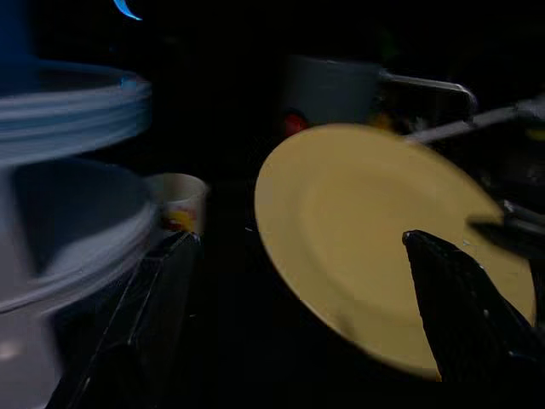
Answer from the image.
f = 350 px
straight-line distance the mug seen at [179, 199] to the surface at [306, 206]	22.4 centimetres.
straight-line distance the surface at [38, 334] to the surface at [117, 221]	9.4 centimetres.
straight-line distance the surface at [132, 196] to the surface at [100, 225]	5.3 centimetres.
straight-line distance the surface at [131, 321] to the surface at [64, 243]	21.6 centimetres.
